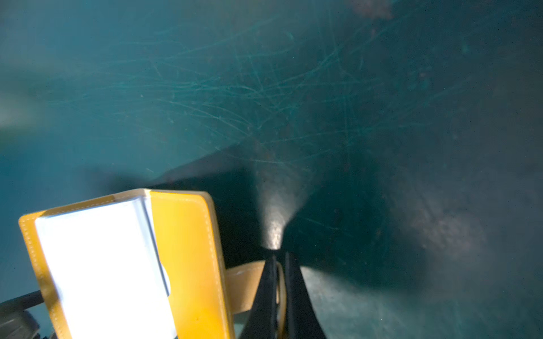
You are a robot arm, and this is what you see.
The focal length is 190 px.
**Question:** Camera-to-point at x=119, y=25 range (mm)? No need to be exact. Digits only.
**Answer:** 117

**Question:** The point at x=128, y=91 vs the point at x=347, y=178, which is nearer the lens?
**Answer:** point at x=347, y=178

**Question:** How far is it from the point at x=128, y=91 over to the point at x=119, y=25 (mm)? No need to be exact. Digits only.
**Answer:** 36

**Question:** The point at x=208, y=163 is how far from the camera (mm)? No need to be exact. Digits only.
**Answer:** 111

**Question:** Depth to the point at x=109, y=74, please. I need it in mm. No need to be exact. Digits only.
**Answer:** 127

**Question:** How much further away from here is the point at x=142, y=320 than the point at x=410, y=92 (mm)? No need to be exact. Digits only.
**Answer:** 51

